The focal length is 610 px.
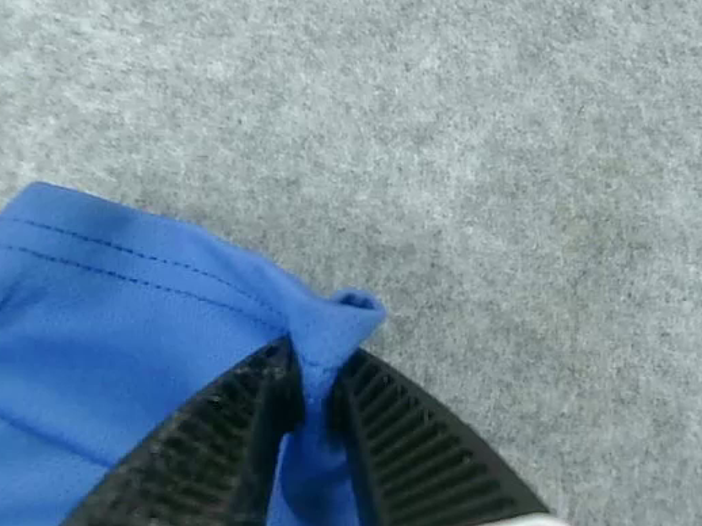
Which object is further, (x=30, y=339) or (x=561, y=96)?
(x=561, y=96)

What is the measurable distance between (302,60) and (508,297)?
9.1cm

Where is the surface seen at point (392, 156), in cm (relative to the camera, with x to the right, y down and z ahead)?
(1.2, -3.1, 18.0)

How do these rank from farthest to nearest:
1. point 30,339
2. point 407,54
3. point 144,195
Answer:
1. point 407,54
2. point 144,195
3. point 30,339

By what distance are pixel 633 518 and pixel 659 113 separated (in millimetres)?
125

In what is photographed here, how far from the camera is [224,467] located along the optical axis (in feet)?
0.311

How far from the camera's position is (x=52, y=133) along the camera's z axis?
0.163m

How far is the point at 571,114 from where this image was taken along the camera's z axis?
19.4 centimetres

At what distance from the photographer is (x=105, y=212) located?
149 mm

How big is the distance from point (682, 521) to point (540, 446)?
0.046m

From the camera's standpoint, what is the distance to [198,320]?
0.485 feet

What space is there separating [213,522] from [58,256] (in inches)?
3.47

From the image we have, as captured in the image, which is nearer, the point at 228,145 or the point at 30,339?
the point at 30,339

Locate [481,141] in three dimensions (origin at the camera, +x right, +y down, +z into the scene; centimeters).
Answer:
(3.9, -3.7, 18.6)

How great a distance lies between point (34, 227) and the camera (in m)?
0.147

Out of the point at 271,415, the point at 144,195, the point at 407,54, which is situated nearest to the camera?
the point at 271,415

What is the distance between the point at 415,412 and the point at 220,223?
83 mm

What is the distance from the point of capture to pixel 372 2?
0.191 meters

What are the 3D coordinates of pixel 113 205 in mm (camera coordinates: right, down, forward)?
(-58, -14, 150)

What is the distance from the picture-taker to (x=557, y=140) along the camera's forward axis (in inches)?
7.54

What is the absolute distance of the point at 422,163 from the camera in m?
0.181

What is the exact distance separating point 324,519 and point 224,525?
6.5 centimetres
